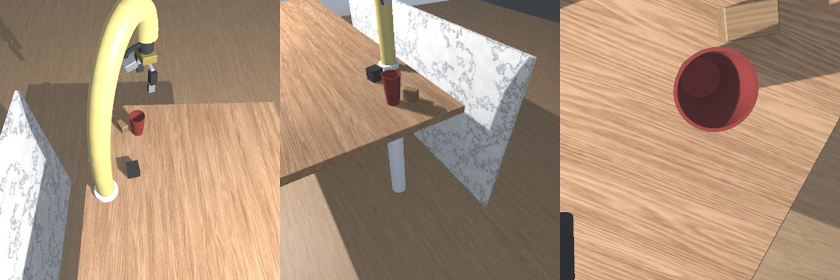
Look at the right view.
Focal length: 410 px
- Does the surface at [735, 74] appear deeper in the image than the cup at [716, 89]? (yes/no)
- no
- How far back from the lens is the block at [749, 21]? Roughly is fine.
- 15 inches
- Range to the surface at [730, 13]? Roughly is fine.
- 15 inches
- Estimate how far from the lens the surface at [804, 202] is. Roughly is fine.
- 57 inches
- Give me the depth of the surface at [615, 109]. Roughly is fine.
- 17 inches
